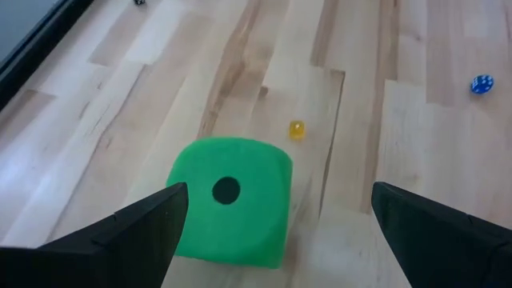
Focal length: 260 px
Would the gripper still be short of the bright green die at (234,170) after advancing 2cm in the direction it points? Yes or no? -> Yes
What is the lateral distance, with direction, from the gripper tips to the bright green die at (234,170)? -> Left by 0.025m
